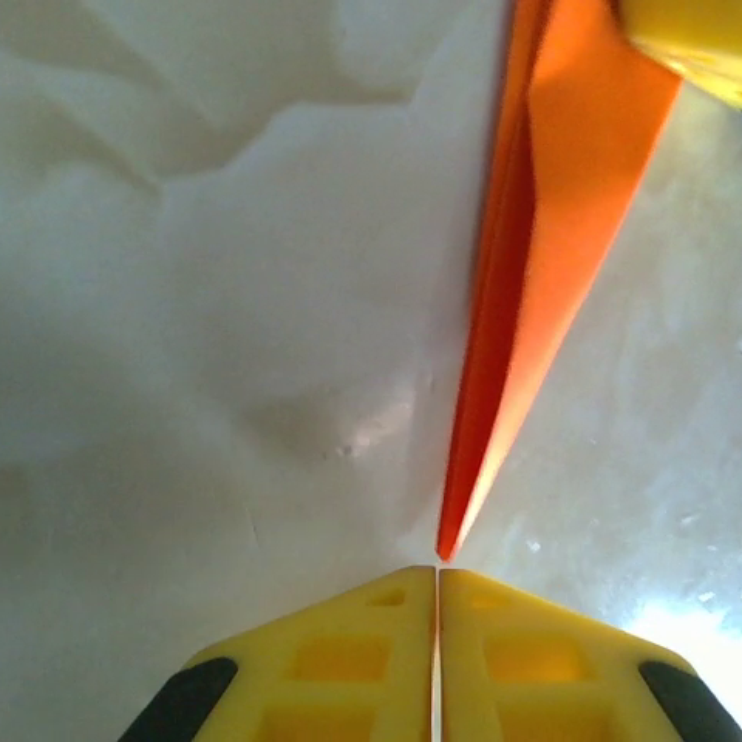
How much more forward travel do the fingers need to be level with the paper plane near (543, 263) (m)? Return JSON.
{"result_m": 0.024}

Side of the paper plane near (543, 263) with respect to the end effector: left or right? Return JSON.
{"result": "right"}

